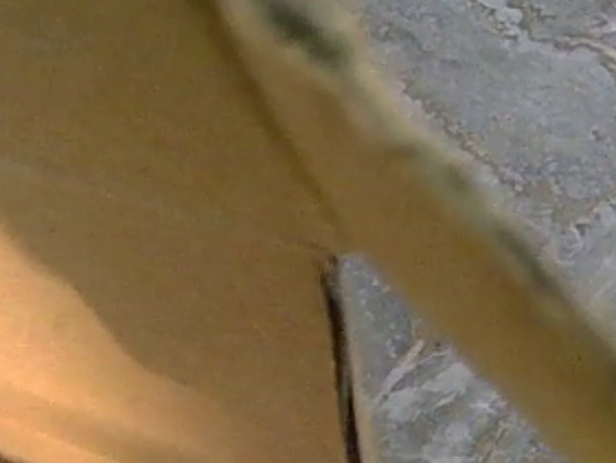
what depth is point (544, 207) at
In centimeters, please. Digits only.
25.6
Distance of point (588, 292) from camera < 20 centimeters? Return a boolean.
false
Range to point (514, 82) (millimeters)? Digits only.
280
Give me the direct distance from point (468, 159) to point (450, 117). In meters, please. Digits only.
0.017
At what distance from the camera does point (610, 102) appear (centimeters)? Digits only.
27.1
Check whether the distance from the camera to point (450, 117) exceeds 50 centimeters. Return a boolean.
false
